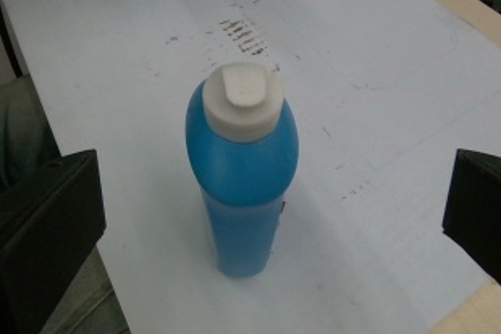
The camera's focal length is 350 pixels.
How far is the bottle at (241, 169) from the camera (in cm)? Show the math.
Real span ≈ 4.5 cm
Endpoints: (198, 181), (298, 154)
Apparent span = sqrt((298 - 198)^2 + (181 - 154)^2) = 104 px
Distance from the camera = focal length * real span / apparent span = 350 * 4.5 / 104 = 15.1 cm
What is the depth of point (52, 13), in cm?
44.6
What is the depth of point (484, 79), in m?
0.399
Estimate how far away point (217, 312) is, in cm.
26.7
